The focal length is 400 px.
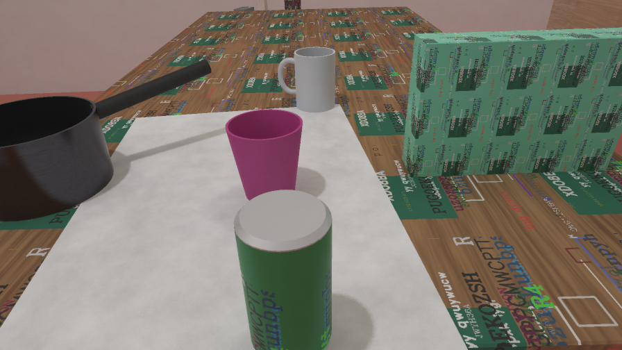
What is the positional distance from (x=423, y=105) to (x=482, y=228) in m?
0.159

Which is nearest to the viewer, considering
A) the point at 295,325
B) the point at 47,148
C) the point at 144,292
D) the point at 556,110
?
the point at 295,325

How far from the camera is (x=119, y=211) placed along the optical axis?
1.598 feet

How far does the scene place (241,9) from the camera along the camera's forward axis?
2133 millimetres

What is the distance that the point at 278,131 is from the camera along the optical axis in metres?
0.513

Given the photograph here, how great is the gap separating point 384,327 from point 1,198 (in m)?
0.443

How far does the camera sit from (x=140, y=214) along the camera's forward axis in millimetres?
481

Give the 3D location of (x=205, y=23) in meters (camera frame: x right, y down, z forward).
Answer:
(-0.409, -0.583, 1.553)

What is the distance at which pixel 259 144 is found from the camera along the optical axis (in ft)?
1.423

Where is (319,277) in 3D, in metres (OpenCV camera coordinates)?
(0.006, 0.068, 0.268)

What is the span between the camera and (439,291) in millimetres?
367

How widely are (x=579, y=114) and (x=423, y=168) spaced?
0.199 metres

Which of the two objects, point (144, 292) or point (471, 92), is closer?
point (144, 292)

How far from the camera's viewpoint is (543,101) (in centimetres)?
48.9

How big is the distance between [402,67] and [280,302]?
83.9 cm

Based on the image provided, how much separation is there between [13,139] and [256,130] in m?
0.355

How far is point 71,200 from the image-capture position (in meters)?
0.494

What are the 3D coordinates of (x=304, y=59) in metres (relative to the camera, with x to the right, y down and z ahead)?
(-0.011, -0.201, 0.699)

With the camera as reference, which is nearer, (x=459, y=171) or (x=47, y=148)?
(x=47, y=148)

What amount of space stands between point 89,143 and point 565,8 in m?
2.657

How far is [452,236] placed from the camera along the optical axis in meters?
0.433

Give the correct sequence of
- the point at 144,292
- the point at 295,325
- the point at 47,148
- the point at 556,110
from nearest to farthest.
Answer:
1. the point at 295,325
2. the point at 144,292
3. the point at 47,148
4. the point at 556,110
